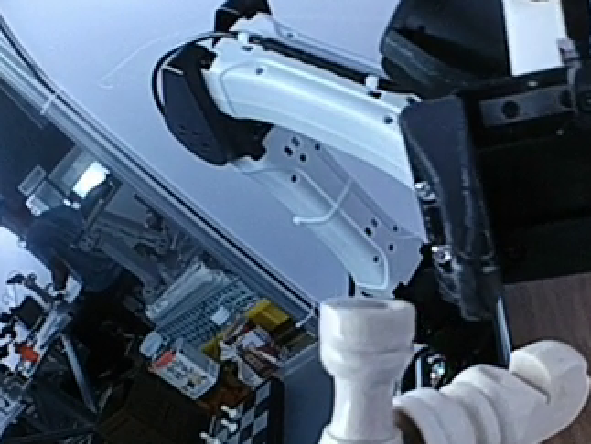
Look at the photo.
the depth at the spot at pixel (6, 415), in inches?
Roughly 124.4 in.
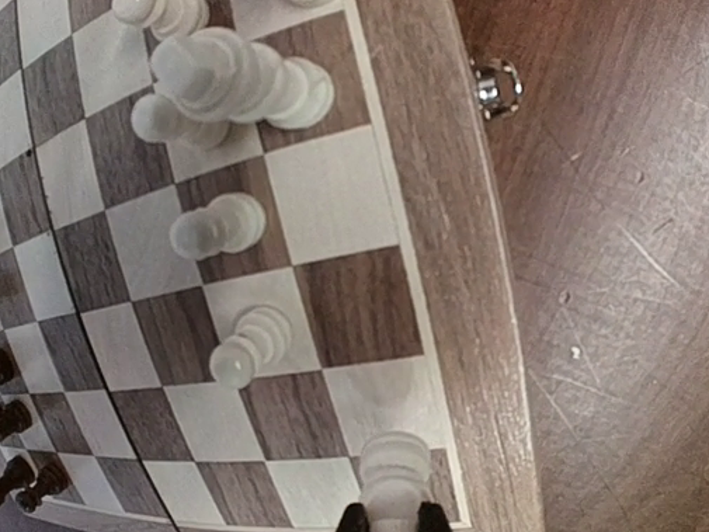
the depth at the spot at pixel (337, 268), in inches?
Roughly 4.8 in.
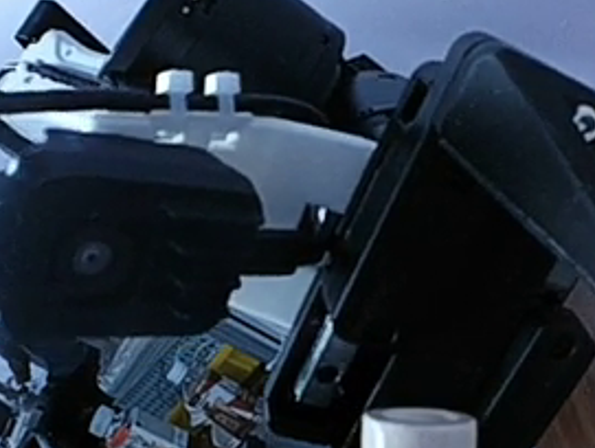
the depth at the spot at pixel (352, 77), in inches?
Roughly 9.9 in.
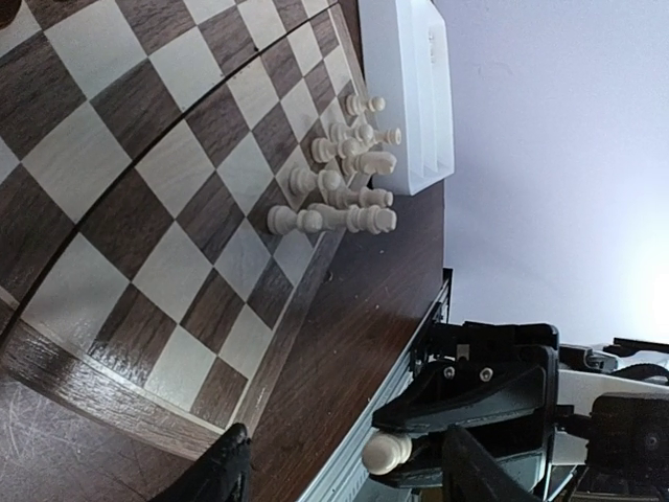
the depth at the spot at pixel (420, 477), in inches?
Roughly 4.3 in.
